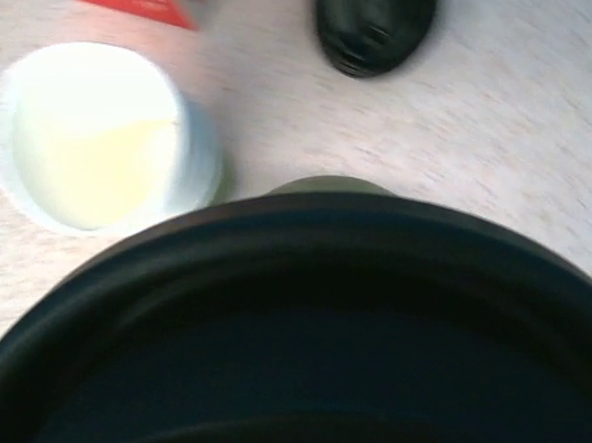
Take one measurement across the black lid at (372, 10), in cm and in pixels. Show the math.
True span ~ 7.9 cm
Edge pixels: (316, 10), (434, 10)
Span in pixels = 434 - 316 = 118 px
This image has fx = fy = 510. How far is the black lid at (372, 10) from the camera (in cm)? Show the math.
Depth = focal length * true span / span in pixels = 510 * 7.9 / 118 = 34.1 cm
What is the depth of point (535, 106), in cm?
38.5
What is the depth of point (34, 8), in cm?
40.8
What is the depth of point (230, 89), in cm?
40.0
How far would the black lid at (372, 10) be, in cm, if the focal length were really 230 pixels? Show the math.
Depth = focal length * true span / span in pixels = 230 * 7.9 / 118 = 15.4 cm
